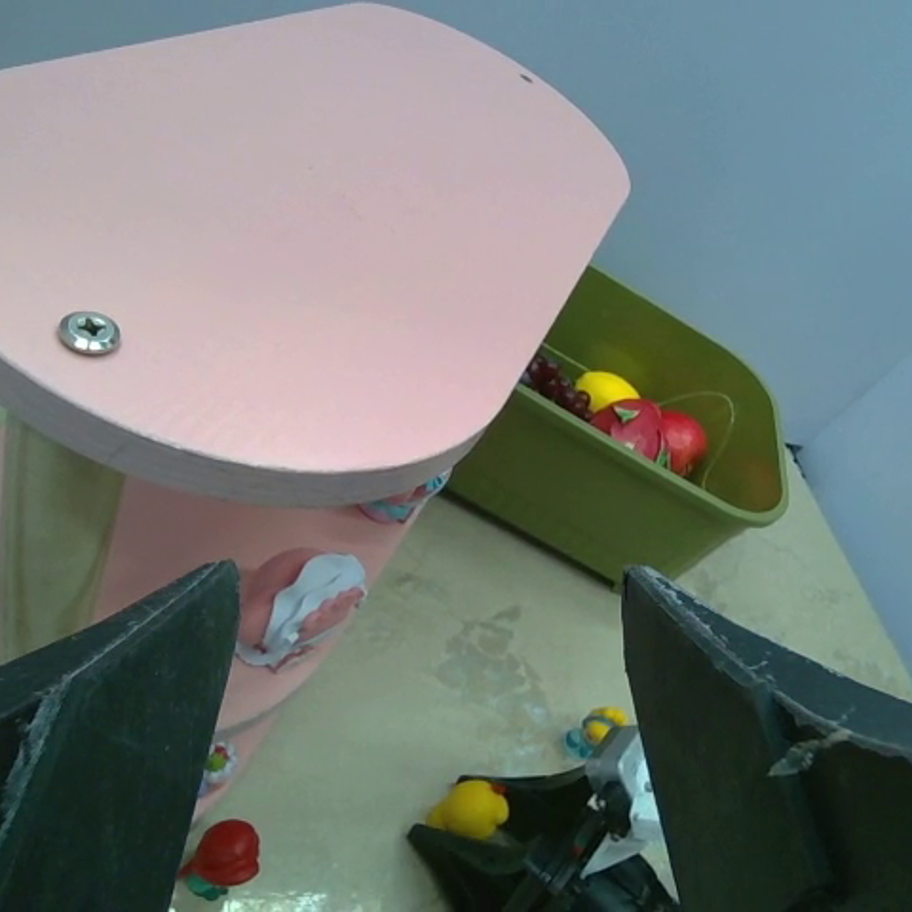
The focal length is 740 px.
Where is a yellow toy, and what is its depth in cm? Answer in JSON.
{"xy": [475, 808], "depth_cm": 46.9}
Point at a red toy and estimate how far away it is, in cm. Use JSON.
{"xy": [230, 846], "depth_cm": 39.4}
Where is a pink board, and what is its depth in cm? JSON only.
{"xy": [335, 213], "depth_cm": 24.9}
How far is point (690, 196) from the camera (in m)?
0.796
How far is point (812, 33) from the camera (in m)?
0.685
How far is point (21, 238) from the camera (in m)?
0.178
